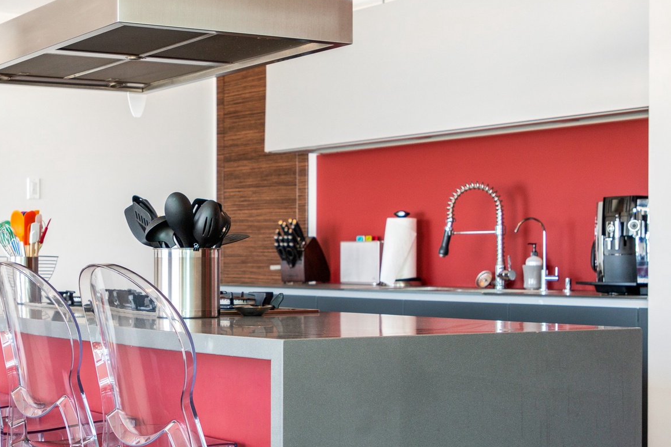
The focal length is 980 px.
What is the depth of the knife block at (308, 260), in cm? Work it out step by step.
Endpoints: (280, 265), (328, 265)
True size: about 24.5 cm
Size in pixels = 328 - 280 = 48 px
Depth = focal length * true size / size in pixels = 980 * 24.5 / 48 = 500.2 cm
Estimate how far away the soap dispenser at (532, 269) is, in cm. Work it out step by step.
Endpoints: (534, 242), (531, 289)
True size: about 19.6 cm
Size in pixels = sqrt((534 - 531)^2 + (289 - 242)^2) = 47 px
Depth = focal length * true size / size in pixels = 980 * 19.6 / 47 = 408.7 cm
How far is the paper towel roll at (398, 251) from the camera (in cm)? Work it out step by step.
Endpoints: (393, 217), (392, 286)
True size: about 32.5 cm
Size in pixels = sqrt((393 - 392)^2 + (286 - 217)^2) = 69 px
Depth = focal length * true size / size in pixels = 980 * 32.5 / 69 = 461.6 cm
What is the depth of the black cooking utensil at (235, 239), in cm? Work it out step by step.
Endpoints: (221, 243), (248, 234)
True size: about 7.8 cm
Size in pixels = sqrt((248 - 221)^2 + (243 - 234)^2) = 28 px
Depth = focal length * true size / size in pixels = 980 * 7.8 / 28 = 273.0 cm
